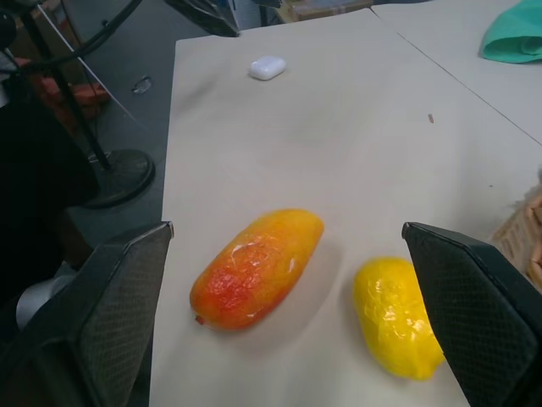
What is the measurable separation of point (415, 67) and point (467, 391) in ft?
1.615

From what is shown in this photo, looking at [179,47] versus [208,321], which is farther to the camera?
[179,47]

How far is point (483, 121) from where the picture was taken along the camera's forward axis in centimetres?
36.7

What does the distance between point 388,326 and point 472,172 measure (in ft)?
0.676

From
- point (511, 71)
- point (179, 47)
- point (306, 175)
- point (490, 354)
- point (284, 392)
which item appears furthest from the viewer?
point (179, 47)

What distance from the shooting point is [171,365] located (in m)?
0.214

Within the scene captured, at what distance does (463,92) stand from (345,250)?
29.7cm

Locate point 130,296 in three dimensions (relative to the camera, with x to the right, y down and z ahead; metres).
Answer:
(-0.029, 0.020, 0.070)

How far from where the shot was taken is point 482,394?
6.5cm

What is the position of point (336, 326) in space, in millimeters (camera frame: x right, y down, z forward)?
(47, 83, 221)

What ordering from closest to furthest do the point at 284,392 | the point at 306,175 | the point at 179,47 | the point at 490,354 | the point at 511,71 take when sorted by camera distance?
the point at 490,354
the point at 284,392
the point at 306,175
the point at 511,71
the point at 179,47

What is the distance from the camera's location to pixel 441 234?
83 millimetres

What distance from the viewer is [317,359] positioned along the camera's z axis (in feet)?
0.681

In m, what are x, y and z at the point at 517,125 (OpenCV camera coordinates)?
(0.274, -0.083, 0.356)

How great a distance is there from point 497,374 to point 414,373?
0.132 metres

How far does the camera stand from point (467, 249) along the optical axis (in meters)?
0.071

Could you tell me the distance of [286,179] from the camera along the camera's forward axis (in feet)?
1.074

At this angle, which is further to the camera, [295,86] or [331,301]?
[295,86]

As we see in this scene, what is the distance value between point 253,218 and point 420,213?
5.62 inches

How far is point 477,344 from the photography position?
67 millimetres

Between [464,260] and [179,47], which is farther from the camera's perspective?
[179,47]

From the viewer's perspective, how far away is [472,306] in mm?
69

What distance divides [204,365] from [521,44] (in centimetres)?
58.3
